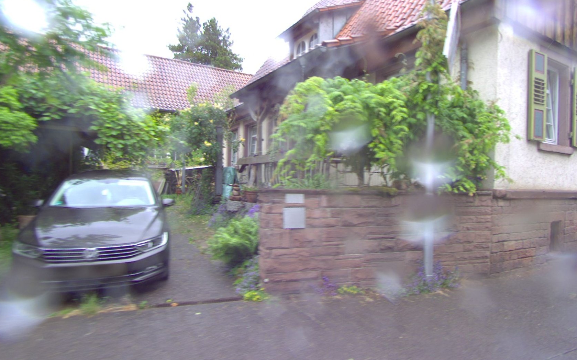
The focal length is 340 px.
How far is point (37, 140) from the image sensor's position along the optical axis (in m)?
7.67

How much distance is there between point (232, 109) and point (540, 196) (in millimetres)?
9888

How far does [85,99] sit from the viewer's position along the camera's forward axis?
21.2ft

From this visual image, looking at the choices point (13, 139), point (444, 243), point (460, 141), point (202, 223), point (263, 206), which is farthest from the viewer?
point (202, 223)

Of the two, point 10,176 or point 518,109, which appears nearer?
point 518,109

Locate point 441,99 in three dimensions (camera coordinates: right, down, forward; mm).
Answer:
(2382, -1204, 5399)

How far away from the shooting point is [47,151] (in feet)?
25.8

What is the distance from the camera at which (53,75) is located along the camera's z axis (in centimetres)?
400

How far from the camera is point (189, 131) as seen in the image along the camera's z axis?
10.9 meters

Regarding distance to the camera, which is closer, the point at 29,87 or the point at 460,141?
the point at 460,141

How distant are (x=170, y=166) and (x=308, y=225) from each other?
1384 cm

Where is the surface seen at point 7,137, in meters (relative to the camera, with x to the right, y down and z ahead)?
(-4.56, -0.67, 5.36)

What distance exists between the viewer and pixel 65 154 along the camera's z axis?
27.2ft

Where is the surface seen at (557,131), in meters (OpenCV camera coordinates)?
(5.40, -0.93, 6.99)

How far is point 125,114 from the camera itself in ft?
22.8

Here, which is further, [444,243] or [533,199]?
[533,199]

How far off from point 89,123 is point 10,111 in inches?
47.0

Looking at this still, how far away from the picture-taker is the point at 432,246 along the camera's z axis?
5005 millimetres

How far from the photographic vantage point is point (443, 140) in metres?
5.15

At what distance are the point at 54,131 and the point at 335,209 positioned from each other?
740 cm

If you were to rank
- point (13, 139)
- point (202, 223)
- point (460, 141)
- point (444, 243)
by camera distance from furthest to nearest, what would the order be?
1. point (202, 223)
2. point (13, 139)
3. point (444, 243)
4. point (460, 141)

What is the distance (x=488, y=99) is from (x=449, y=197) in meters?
1.45

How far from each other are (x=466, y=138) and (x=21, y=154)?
8728 millimetres
